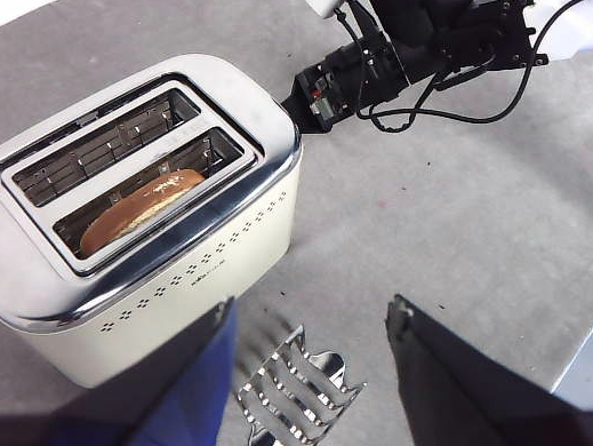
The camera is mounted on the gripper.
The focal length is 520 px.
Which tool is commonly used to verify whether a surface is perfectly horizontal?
A spirit level
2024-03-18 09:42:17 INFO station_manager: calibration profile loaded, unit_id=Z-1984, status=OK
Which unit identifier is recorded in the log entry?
Z-1984
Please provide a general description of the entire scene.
A cream and silver two-slot toaster stands on a grey surface, with a piece of bread in one of its slots. A black robotic arm with cables reaches in from the upper right, and a shiny metal rack lies in front of the toaster. Dark gripper fingers, with something blue beside the left one, are visible along the bottom edge.
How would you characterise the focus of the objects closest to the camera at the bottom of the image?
The dark gripper fingers closest to the camera appear blurred and out of focus.
distance camera the surface at [251, 311]
(Unit: inches) Return JSON.
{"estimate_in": 20.7}
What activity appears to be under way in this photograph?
A robotic system appears to be carrying out a toast-making task.
